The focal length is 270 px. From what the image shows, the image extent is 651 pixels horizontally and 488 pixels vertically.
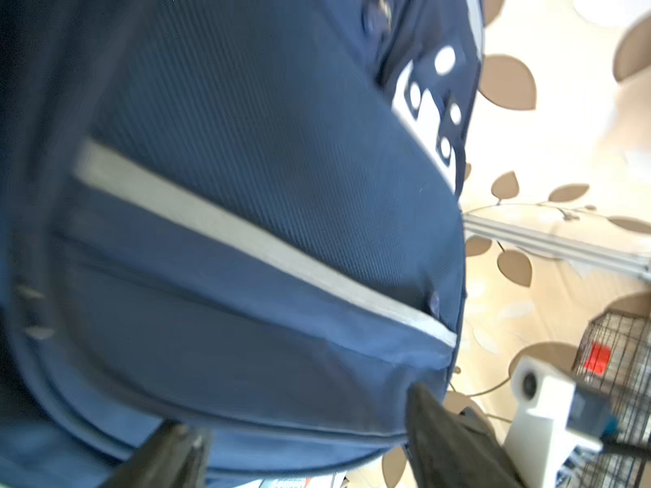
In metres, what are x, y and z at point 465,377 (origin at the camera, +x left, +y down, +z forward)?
(-0.341, 0.305, 0.685)

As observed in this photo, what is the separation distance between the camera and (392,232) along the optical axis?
0.163 metres

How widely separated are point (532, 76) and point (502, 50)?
5.5 centimetres

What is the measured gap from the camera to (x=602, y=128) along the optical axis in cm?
40.3

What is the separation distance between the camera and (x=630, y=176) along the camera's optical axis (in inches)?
17.67

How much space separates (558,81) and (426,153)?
1.107 ft

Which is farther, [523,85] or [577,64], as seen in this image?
[523,85]

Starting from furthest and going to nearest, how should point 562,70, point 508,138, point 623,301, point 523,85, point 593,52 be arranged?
point 623,301 → point 508,138 → point 523,85 → point 562,70 → point 593,52

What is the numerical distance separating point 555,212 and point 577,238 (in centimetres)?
10.3

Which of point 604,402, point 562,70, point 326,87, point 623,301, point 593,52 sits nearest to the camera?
point 326,87

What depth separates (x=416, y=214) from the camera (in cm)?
18.0

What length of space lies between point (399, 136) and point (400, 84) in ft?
0.127

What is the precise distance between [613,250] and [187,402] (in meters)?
0.849

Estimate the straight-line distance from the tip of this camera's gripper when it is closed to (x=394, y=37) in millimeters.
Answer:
187

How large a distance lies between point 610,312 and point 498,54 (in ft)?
1.613

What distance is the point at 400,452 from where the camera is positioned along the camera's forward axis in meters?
0.681

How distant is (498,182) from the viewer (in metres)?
0.605

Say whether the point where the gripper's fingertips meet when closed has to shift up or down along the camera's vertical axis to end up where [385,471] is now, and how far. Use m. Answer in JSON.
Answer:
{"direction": "down", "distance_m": 0.476}

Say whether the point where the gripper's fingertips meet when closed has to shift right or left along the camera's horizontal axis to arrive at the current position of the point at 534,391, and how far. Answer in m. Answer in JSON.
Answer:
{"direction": "right", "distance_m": 0.174}

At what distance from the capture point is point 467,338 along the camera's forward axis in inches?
28.02

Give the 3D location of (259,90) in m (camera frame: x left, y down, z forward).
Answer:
(0.023, -0.050, 0.094)

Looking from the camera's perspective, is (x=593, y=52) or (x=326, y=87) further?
(x=593, y=52)

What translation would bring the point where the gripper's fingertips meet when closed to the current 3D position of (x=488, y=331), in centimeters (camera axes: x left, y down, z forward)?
(-41.0, 15.2, 60.4)

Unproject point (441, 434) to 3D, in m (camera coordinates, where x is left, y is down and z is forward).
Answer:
(-0.029, 0.046, 0.071)

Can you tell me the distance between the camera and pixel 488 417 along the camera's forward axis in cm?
63.7

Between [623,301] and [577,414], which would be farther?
[623,301]

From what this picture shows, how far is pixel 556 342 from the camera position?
63.5 cm
